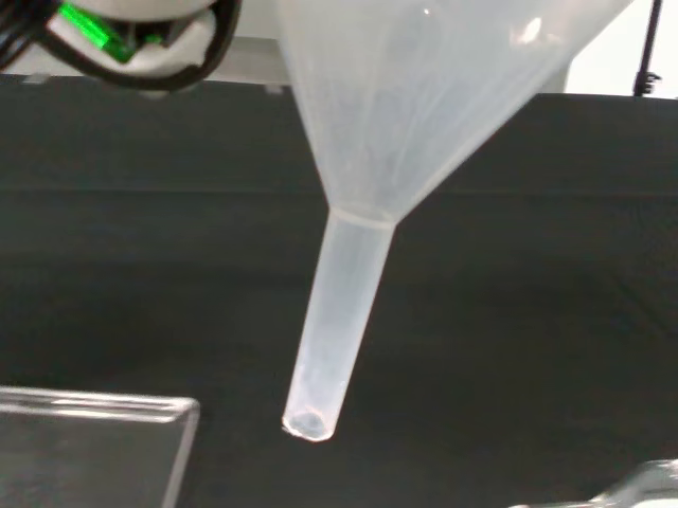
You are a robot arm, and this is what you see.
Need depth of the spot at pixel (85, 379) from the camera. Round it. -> About 30 centimetres
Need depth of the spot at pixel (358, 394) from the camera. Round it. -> About 30 centimetres
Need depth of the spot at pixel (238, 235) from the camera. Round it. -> About 43 centimetres
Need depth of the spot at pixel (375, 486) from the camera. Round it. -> About 25 centimetres
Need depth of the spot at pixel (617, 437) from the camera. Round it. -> About 29 centimetres
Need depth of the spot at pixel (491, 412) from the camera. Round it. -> About 30 centimetres
